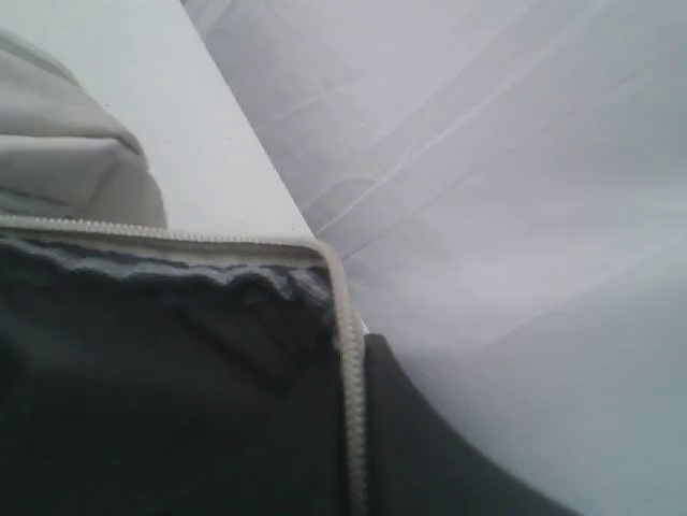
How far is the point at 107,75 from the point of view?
499 mm

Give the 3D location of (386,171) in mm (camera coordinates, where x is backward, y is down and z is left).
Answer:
(-638, -78, -53)

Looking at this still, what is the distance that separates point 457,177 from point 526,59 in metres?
0.14

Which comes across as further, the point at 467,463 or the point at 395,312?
the point at 395,312

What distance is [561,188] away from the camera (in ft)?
1.75

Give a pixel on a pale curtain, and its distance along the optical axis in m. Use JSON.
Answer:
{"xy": [515, 215], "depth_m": 0.564}

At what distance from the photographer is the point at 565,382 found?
562 mm

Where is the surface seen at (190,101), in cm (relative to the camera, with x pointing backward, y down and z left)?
(-57.4, -14.6, 16.5)

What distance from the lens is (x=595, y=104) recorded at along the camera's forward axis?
0.51 metres

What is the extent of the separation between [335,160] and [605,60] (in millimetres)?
318

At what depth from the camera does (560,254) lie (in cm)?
54.5

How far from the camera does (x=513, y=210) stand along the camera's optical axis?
564 millimetres

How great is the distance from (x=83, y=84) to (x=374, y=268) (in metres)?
0.38

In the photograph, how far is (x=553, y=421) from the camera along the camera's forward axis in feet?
1.89

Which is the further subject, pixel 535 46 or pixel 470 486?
pixel 535 46

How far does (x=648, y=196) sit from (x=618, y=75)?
114mm

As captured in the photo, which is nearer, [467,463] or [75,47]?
[467,463]

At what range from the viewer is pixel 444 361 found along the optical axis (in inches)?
25.02
